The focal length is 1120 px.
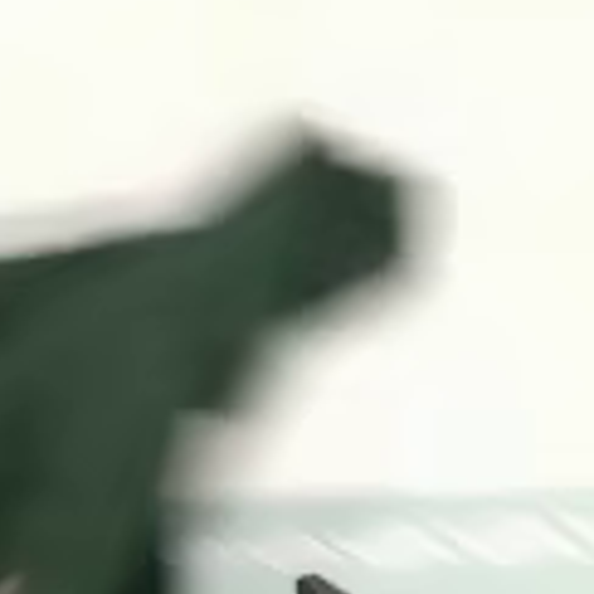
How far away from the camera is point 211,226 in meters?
0.348

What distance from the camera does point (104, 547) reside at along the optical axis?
363 millimetres

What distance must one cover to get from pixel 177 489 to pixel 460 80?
6.29 inches

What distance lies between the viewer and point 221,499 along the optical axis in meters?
0.365

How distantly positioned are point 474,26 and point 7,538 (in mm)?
213

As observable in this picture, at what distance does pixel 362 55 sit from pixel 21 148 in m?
0.129

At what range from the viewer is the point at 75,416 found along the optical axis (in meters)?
0.362

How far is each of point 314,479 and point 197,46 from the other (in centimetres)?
13.7

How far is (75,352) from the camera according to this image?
1.184 ft

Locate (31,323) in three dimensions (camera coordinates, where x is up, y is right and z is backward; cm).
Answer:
(-0.8, -8.8, -36.4)

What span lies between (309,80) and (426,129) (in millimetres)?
38

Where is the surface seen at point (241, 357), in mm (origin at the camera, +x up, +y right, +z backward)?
(-19, -18, -352)

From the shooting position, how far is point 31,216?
0.383 m

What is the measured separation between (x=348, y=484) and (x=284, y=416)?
29 mm

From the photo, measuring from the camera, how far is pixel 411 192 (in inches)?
12.48

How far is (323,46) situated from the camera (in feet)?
1.055

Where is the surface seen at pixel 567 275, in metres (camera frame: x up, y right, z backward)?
(0.005, 0.069, -0.301)

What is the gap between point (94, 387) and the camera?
36.0cm
